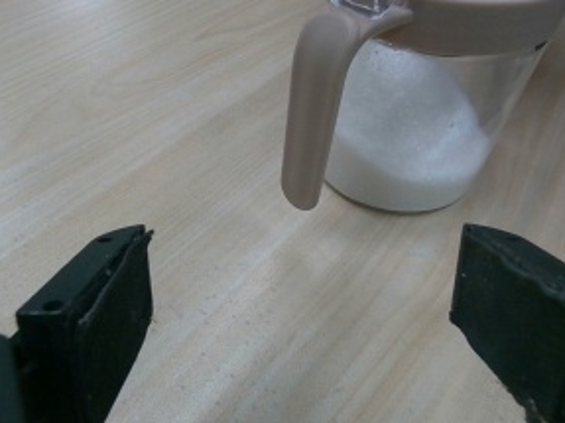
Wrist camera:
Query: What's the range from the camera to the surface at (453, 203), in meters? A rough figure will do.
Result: 0.20 meters.
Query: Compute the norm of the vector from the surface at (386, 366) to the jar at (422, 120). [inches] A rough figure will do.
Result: 4 inches.
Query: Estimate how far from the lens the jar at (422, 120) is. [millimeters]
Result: 159 millimeters.
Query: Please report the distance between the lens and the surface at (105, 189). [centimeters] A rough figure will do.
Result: 20 centimeters.
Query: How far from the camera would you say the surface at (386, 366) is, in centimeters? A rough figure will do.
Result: 15 centimeters.
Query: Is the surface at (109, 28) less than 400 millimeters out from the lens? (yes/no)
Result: Yes.
